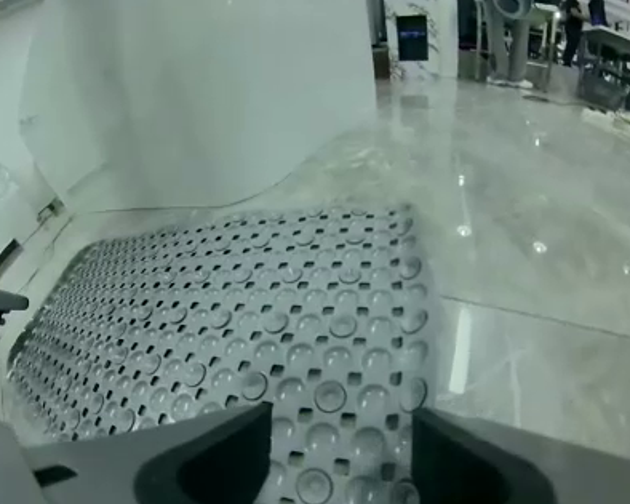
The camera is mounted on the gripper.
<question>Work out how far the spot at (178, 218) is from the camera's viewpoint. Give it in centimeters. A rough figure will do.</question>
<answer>about 44 cm</answer>
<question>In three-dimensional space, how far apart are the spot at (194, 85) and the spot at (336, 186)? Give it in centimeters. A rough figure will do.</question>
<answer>about 25 cm</answer>
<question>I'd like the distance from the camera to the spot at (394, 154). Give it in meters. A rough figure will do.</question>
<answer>about 0.44 m</answer>
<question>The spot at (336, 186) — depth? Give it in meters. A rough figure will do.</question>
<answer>about 0.38 m</answer>
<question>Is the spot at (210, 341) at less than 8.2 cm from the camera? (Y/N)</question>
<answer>N</answer>
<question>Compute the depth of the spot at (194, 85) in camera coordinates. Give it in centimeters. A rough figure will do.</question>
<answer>about 29 cm</answer>
